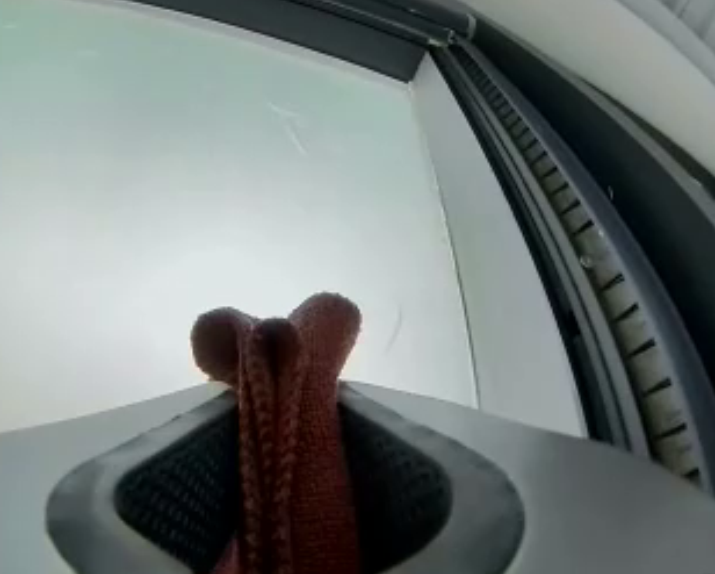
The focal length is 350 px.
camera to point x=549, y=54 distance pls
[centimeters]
About 97.4 cm.
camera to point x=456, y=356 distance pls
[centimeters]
About 18.8 cm.
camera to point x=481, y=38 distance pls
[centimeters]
About 33.4 cm.
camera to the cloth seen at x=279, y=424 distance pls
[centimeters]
About 8.7 cm.
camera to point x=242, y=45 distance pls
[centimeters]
About 32.6 cm.
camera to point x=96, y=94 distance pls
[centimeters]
About 19.2 cm.
